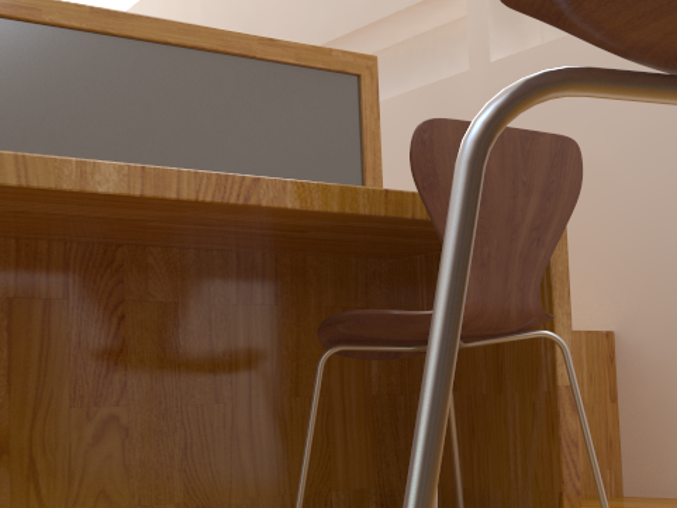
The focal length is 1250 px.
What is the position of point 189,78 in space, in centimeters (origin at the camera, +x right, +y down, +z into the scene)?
(-30, -35, 251)

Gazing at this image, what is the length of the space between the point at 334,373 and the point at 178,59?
0.71 m

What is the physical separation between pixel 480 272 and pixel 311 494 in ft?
2.35

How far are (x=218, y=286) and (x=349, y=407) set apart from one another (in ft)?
1.31

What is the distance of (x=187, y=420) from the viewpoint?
2.35m

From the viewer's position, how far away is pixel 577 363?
3109 mm

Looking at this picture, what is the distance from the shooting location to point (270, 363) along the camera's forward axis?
2.49m

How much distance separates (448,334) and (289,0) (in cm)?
401

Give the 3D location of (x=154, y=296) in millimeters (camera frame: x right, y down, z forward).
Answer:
(-349, 80, 2342)

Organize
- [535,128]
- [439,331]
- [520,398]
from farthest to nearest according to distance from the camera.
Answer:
[535,128], [520,398], [439,331]

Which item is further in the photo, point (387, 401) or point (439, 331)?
point (387, 401)

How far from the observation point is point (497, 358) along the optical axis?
2458 millimetres

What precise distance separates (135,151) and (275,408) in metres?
0.58

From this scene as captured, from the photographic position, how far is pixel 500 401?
245 cm

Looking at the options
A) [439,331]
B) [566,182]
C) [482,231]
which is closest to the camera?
[439,331]

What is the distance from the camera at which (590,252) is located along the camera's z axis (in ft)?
10.8

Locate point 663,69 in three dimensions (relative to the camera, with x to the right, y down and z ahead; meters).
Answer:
(0.13, -0.08, 0.53)

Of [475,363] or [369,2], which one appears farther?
[369,2]

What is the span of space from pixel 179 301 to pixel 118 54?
49 cm

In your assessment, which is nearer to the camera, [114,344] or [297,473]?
[114,344]

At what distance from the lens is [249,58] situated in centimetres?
261

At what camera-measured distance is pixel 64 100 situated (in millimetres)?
2329

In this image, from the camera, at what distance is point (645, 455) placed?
311cm
